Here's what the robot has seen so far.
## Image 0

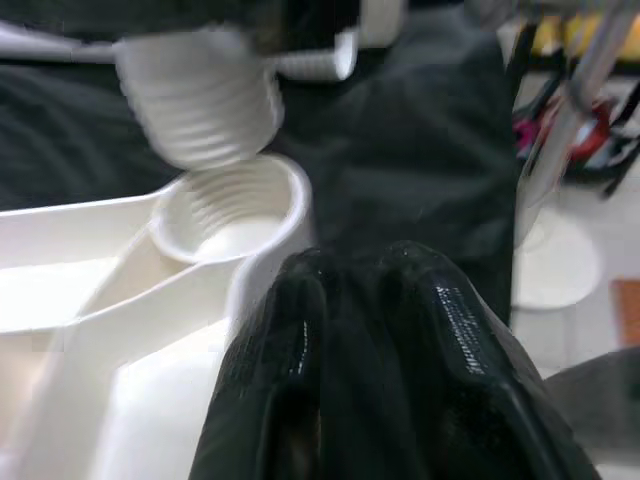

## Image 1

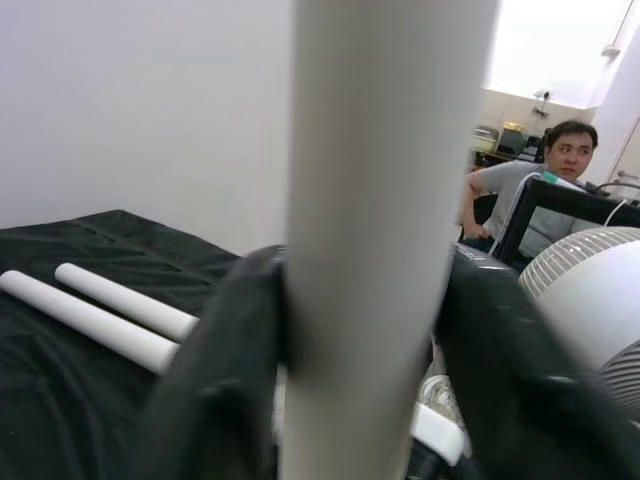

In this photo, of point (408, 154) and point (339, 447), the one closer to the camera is point (408, 154).
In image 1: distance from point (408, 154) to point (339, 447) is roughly 6 cm
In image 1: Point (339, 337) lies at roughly 7 cm from the camera.
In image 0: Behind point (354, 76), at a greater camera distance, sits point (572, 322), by 61 cm.
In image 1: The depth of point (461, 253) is 8 cm.
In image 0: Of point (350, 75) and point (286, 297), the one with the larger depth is point (350, 75).
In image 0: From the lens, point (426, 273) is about 7 cm away.
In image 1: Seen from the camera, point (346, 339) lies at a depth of 7 cm.
